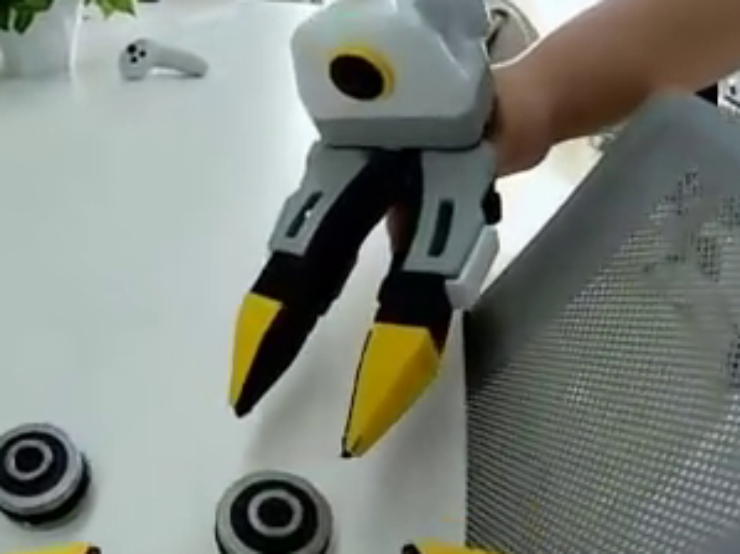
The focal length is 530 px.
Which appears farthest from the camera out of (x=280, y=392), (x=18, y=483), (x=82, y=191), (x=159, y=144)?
(x=159, y=144)

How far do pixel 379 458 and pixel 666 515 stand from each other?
12.8 centimetres

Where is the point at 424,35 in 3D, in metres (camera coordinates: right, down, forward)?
(0.023, -0.088, 0.177)

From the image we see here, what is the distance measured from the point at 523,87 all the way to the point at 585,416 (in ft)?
0.557

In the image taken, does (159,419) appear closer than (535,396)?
Yes

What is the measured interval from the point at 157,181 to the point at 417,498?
0.319 metres

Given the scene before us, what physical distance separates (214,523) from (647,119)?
11.23 inches

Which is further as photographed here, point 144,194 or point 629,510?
point 144,194

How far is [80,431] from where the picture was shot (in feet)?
0.645

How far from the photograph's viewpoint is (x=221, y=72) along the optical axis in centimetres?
70.3

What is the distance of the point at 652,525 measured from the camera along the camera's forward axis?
166 millimetres

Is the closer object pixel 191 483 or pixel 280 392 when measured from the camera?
pixel 191 483

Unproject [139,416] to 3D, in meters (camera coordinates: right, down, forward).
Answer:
(-0.101, 0.062, 0.211)

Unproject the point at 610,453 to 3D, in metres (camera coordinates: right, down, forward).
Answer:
(0.108, 0.074, 0.204)

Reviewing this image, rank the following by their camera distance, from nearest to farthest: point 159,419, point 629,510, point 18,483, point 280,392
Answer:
point 18,483 → point 629,510 → point 159,419 → point 280,392

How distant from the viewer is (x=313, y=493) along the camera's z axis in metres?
0.180

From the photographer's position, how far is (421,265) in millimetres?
192

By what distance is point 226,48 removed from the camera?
85.4 centimetres

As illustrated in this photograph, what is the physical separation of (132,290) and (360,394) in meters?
0.172

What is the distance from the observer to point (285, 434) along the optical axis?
0.730ft

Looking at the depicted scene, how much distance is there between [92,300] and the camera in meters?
0.266

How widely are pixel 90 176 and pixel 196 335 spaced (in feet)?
0.730

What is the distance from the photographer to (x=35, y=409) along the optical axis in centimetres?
19.9
